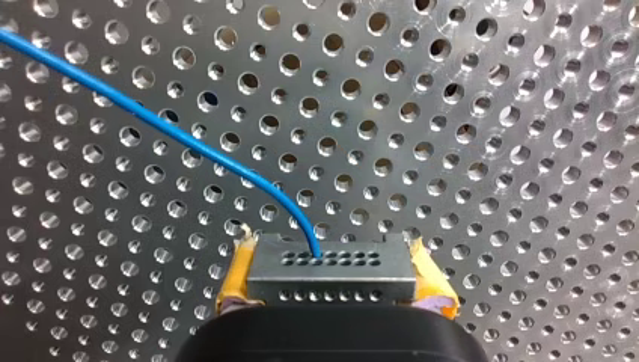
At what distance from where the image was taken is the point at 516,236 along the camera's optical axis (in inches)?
9.11

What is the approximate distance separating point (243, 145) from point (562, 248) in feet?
0.558

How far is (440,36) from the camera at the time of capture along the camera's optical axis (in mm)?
190

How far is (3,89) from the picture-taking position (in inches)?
7.79

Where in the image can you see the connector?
(332, 263)

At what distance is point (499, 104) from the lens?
203 mm

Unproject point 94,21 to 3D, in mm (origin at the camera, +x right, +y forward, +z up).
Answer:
(-93, 186, 70)

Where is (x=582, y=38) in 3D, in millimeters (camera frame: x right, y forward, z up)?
(111, 193, 66)

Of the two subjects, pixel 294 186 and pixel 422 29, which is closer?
pixel 422 29

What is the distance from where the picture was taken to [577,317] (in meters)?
0.255

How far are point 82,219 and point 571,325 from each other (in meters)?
0.268

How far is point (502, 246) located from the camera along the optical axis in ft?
0.768

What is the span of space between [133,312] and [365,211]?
0.138 metres

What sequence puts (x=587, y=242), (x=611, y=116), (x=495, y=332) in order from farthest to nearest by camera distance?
(x=495, y=332) → (x=587, y=242) → (x=611, y=116)

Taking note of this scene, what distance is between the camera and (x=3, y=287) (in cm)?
24.1

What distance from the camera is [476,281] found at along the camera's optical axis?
0.246 meters

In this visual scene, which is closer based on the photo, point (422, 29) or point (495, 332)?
point (422, 29)

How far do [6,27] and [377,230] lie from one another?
18.5 centimetres
